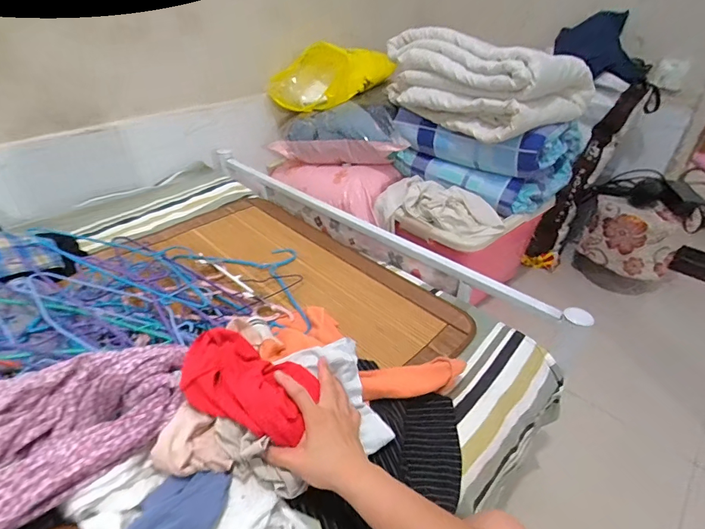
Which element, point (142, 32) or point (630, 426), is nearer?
point (630, 426)

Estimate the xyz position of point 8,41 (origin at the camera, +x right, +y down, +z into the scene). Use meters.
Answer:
(-0.864, -0.560, 1.002)

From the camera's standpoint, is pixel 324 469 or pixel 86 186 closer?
pixel 324 469

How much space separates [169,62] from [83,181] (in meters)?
0.474

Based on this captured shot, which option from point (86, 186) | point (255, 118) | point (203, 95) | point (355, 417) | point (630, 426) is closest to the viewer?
point (355, 417)

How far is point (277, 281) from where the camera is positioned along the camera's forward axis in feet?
2.953

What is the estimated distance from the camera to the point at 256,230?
1111 mm

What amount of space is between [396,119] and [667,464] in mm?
1316

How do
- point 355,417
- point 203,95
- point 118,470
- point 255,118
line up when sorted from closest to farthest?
point 118,470 < point 355,417 < point 203,95 < point 255,118

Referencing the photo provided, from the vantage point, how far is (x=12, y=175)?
3.559ft

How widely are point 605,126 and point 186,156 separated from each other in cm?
163.1

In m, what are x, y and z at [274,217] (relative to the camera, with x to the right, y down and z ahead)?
(-0.229, -0.139, 1.174)

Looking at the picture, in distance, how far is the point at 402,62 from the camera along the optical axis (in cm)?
133.8

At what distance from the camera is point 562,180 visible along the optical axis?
4.920 ft

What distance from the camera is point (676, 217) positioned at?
56.51 inches

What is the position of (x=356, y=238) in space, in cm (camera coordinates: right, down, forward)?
(1.2, -7.1, 109.2)

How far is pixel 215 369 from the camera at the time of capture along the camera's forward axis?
0.491 metres

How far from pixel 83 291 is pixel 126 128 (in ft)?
2.446

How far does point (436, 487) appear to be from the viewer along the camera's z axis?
54.4 centimetres

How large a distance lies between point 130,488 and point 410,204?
1.086 meters

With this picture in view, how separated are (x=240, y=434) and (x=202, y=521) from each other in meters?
0.094

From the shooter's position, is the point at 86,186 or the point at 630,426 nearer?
the point at 630,426

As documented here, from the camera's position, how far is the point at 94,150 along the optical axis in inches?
48.01
